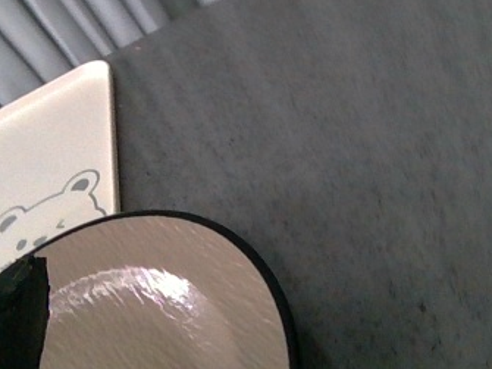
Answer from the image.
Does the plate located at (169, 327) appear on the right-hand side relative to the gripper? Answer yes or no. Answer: No
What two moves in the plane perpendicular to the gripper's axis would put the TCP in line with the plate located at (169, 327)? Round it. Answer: Left by 4cm and down by 15cm
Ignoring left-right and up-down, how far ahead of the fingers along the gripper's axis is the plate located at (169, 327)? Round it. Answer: 13cm
